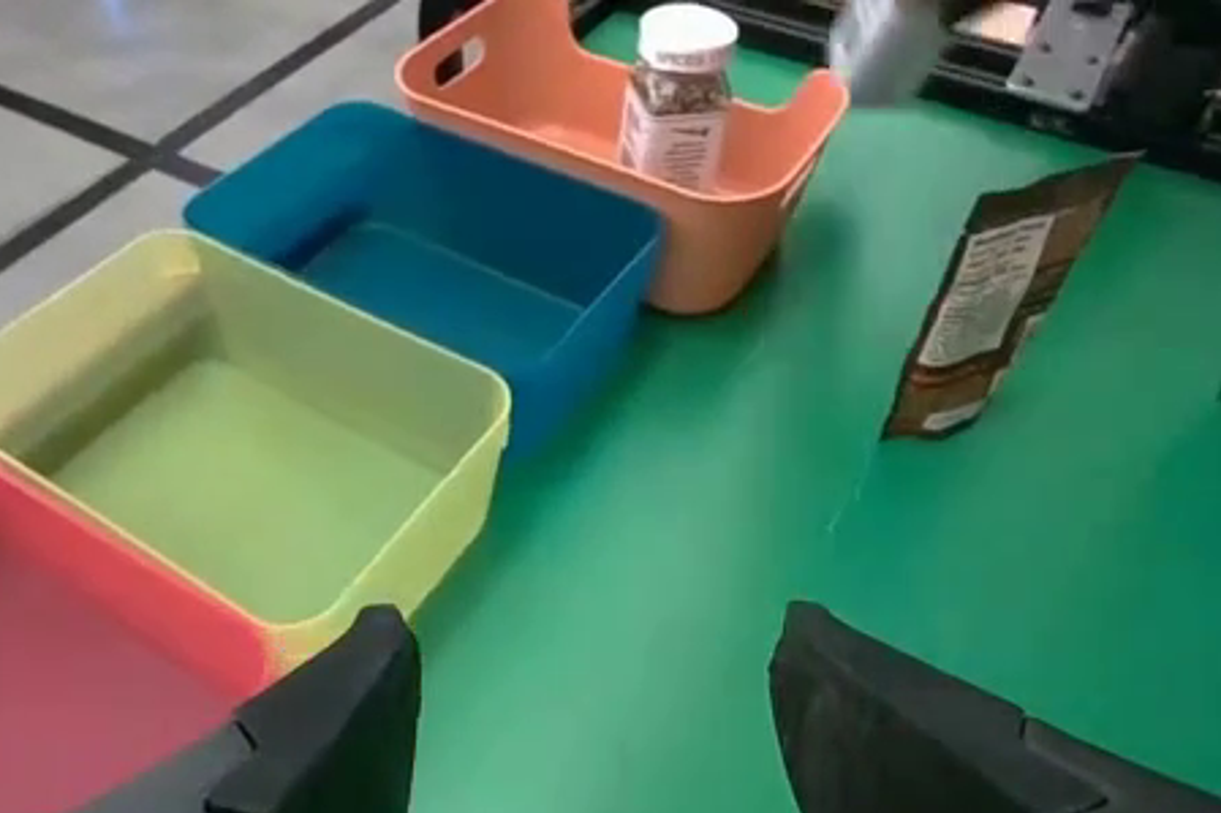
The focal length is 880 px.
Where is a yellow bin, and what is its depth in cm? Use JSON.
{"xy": [276, 436], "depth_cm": 38.6}
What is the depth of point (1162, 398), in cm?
41.3
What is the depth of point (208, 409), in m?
0.395
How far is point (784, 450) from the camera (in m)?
0.390
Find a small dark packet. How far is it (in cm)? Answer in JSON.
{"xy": [1032, 221], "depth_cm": 31.7}
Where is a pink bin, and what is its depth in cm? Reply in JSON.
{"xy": [531, 99], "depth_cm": 53.0}
